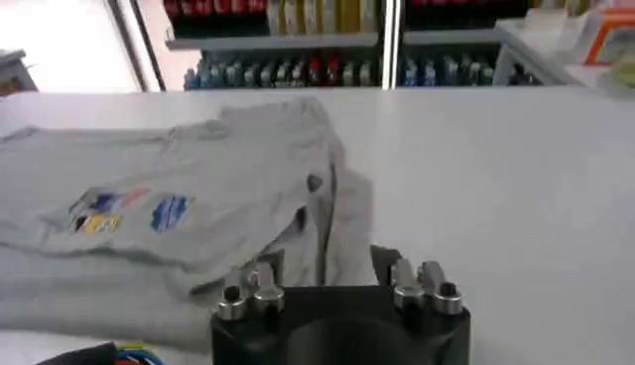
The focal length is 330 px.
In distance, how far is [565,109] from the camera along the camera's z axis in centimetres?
52.9

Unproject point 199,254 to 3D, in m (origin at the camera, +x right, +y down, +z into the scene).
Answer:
(-0.118, 0.063, 0.318)

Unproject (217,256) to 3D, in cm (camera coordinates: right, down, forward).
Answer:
(-9.9, 6.4, 31.4)

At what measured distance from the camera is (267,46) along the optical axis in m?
1.324

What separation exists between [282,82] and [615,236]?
4.222 feet

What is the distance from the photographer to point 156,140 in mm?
514

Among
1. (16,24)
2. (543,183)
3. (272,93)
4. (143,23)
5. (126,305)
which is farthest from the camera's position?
(16,24)

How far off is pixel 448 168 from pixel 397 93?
0.246 meters

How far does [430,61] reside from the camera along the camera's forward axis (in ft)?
4.532

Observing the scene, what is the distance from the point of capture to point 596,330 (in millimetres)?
243

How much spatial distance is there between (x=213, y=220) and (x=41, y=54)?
2819 millimetres

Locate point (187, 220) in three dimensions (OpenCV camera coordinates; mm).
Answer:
(-147, 35, 358)

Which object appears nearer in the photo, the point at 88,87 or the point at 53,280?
the point at 53,280

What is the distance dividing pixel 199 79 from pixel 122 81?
1.202m

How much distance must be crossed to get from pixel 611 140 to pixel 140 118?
2.436 ft

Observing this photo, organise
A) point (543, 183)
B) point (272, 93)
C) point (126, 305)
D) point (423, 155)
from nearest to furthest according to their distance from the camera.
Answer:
point (126, 305)
point (543, 183)
point (423, 155)
point (272, 93)

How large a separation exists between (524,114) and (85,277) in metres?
0.621

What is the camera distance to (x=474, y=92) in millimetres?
598

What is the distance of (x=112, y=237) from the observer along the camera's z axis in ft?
1.123

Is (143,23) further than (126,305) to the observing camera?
Yes

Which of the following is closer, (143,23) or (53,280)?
(53,280)

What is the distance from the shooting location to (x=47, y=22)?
6.959 feet

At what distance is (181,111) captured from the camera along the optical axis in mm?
600
